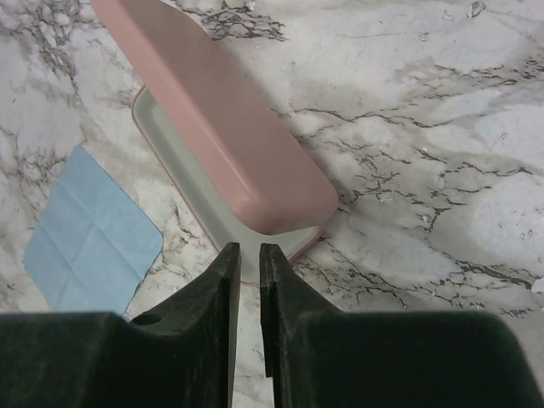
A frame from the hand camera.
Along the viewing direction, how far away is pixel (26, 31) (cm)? 35.3
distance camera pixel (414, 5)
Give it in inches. 7.4
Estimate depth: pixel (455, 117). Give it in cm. 17.6
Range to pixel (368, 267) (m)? 0.192
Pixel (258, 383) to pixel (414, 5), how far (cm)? 23.3
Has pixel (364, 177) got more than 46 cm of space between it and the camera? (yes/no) no
